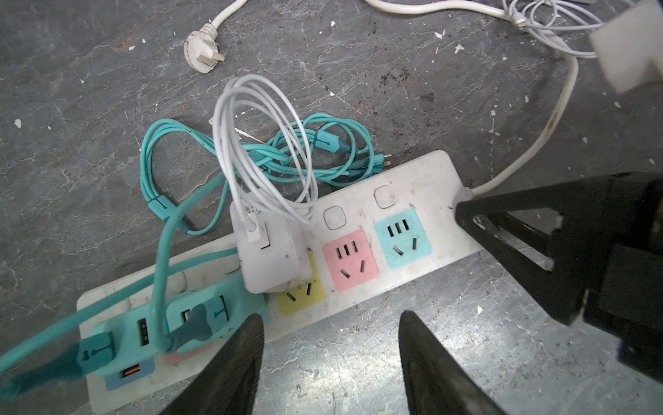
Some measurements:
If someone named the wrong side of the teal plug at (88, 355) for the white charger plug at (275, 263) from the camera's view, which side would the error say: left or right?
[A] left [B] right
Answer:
A
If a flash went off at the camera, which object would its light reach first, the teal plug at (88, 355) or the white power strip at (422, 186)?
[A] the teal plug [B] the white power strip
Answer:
A
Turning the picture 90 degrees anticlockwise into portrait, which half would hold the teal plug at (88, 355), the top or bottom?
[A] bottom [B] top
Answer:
A
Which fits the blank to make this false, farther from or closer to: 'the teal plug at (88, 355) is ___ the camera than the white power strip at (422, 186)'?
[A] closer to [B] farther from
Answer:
B
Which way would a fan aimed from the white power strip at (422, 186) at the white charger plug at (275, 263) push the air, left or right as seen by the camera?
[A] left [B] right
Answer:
A
